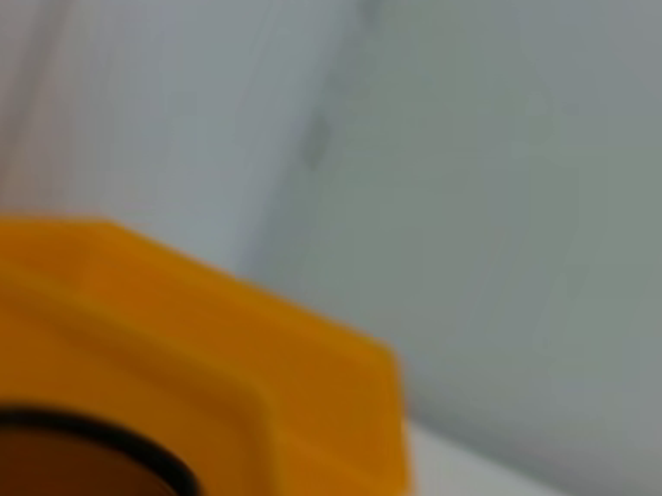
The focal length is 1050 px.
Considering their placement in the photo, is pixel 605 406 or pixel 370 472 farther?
pixel 605 406

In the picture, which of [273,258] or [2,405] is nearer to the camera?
[2,405]

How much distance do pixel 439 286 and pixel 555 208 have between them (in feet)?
0.375

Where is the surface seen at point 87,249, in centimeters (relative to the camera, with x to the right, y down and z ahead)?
(-13.0, 0.1, 56.4)

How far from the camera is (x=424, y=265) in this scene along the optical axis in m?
0.876

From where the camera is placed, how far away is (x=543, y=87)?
0.835m

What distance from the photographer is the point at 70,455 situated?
0.348 metres

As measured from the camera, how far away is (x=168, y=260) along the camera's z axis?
553 millimetres

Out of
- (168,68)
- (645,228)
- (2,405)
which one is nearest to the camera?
(2,405)

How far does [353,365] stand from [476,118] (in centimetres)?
39.9

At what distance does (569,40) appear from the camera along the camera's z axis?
0.825 metres

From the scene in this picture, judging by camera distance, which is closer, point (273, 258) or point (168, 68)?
point (168, 68)

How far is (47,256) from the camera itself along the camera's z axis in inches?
21.10

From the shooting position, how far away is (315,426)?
1.688 ft

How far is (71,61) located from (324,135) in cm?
39.5

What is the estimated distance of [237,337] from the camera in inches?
20.97

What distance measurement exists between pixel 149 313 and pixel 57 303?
13.6 cm

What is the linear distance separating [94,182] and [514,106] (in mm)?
382

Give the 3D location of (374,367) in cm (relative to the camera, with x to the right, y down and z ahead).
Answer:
(2.1, 5.7, 50.4)

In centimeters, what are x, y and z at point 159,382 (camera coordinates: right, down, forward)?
(-6.4, 5.1, 39.8)

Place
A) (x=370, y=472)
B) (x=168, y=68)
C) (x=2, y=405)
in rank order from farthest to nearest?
(x=168, y=68)
(x=370, y=472)
(x=2, y=405)

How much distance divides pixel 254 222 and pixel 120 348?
45.4 centimetres

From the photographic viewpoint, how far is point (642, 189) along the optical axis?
0.812m
